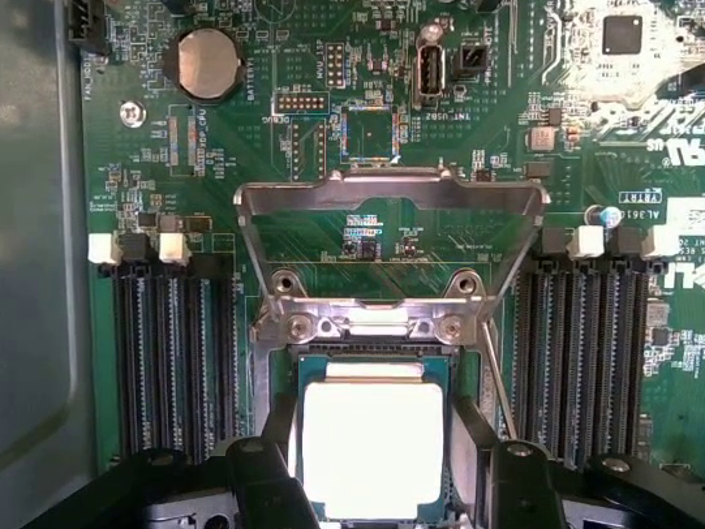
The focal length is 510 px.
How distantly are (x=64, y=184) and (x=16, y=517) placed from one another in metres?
0.092

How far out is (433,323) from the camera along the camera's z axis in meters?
0.154

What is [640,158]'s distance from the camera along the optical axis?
155mm

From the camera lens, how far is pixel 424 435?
147 mm

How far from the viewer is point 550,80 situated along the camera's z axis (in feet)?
0.502

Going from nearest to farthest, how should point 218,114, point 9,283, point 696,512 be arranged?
point 696,512 < point 9,283 < point 218,114

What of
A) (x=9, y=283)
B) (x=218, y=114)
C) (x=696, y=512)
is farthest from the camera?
(x=218, y=114)

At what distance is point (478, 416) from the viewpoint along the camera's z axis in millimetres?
133

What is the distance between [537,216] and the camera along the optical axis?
101 millimetres

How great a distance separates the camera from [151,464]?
10.0 centimetres

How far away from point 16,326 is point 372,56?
0.405ft

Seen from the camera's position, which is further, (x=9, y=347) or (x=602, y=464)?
(x=9, y=347)

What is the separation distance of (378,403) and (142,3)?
138 millimetres

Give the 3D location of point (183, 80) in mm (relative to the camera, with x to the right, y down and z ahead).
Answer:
(-50, -54, 148)

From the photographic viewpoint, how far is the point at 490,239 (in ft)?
0.517

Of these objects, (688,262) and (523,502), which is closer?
(523,502)

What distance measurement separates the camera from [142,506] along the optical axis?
0.293 ft

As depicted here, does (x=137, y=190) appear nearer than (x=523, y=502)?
No

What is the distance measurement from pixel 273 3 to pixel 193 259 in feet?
0.261

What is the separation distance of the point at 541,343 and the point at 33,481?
15.0 centimetres

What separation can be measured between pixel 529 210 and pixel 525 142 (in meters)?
0.060

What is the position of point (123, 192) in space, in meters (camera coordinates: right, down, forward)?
(-0.071, -0.022, 0.156)

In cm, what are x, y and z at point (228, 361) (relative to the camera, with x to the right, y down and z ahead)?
(-3.9, 3.0, 15.9)
